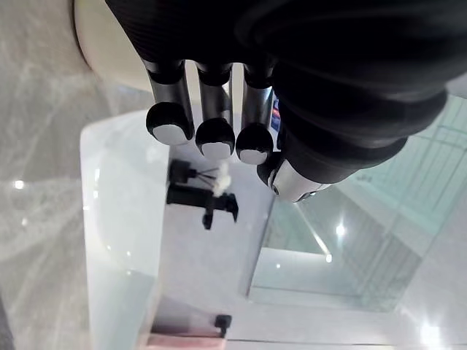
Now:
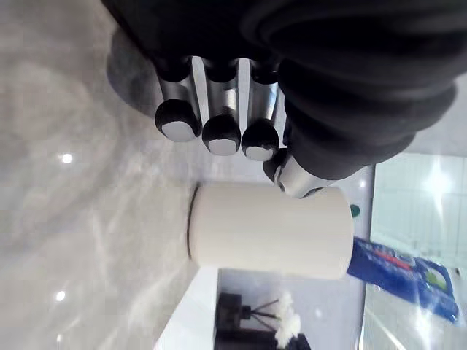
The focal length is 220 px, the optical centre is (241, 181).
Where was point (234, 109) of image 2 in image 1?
on the gripper
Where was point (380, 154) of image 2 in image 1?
on the gripper
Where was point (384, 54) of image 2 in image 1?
on the gripper
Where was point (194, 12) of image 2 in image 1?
on the gripper
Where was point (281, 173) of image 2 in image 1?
on the gripper
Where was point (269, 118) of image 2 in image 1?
on the gripper
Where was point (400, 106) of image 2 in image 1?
on the gripper
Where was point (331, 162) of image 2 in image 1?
on the gripper
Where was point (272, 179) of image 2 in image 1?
on the gripper
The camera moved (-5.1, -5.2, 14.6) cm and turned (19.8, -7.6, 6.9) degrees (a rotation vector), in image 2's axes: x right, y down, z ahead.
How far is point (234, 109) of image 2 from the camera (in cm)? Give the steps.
In image 1: it moves with the camera, so can't triangulate
Depth ≈ 11.7 cm
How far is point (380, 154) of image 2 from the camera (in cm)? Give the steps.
In image 1: it moves with the camera, so can't triangulate
Depth ≈ 6.2 cm
